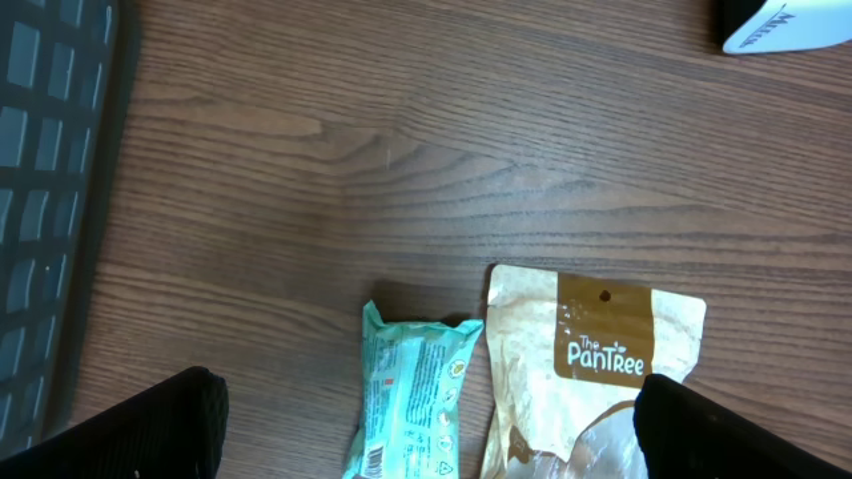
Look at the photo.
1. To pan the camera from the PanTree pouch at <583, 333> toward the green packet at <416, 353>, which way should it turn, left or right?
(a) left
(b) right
a
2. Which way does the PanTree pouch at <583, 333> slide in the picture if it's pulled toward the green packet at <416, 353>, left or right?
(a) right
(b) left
b
